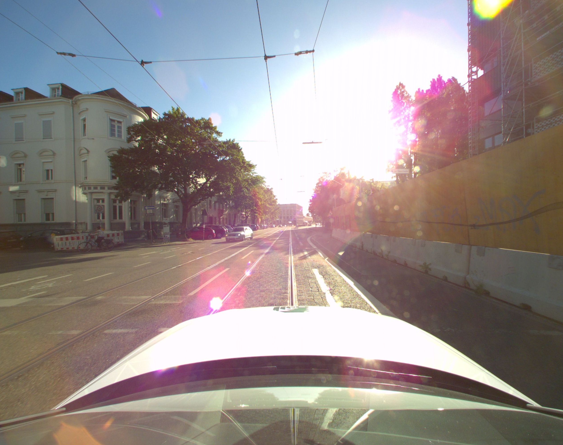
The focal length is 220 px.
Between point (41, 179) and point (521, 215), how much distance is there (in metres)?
31.5

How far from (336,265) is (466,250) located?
3592 millimetres

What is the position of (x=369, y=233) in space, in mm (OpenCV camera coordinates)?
(4831, 573, 11632)

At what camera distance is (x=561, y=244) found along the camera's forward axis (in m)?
3.25

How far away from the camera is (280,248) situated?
1297 cm

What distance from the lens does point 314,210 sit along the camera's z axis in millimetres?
65219

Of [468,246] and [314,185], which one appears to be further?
[314,185]

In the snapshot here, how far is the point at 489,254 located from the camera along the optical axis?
14.8ft

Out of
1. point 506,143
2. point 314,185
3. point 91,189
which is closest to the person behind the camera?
point 506,143

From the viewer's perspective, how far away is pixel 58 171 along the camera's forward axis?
20.4 m

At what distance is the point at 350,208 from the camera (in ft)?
50.1

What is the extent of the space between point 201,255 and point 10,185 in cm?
2425

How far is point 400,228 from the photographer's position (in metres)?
8.29

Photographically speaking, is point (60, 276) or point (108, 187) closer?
point (60, 276)

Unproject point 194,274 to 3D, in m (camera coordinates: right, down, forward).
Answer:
(-2.75, 1.63, 7.00)

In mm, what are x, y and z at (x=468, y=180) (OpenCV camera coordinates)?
(4400, -962, 4956)

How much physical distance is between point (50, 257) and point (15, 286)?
786 centimetres

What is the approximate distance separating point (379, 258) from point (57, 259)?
15.8 m

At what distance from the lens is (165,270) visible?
752 cm

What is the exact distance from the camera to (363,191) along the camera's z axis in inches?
1301

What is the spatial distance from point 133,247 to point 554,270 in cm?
2077

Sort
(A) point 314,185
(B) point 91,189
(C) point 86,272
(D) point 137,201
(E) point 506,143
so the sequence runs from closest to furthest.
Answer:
(E) point 506,143 → (C) point 86,272 → (B) point 91,189 → (D) point 137,201 → (A) point 314,185

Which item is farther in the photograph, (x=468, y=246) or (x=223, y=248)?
(x=223, y=248)
